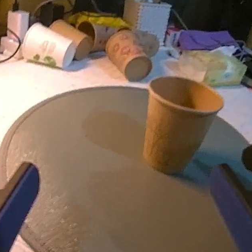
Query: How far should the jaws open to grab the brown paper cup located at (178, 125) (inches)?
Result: 2.4 in
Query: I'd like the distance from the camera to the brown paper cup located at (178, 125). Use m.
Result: Close to 0.206 m.
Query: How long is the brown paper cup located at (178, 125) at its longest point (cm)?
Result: 10.0 cm.
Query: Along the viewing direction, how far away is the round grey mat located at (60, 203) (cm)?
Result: Around 19.1 cm.
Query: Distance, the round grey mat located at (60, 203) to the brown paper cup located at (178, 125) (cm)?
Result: roughly 12.1 cm
